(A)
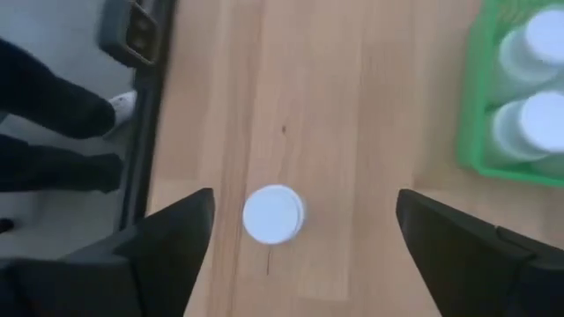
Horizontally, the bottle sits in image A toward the right.
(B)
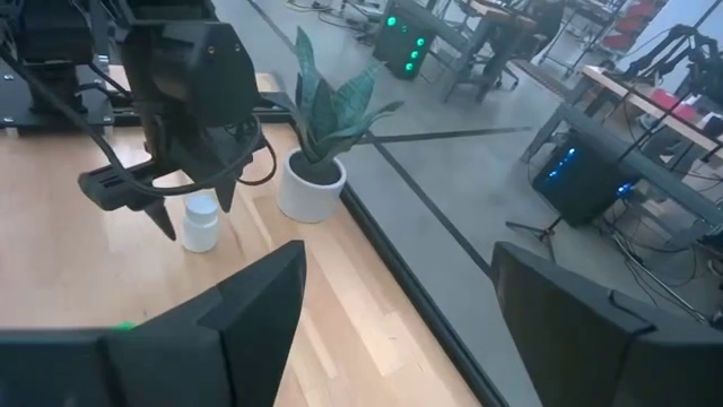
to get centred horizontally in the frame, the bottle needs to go right.
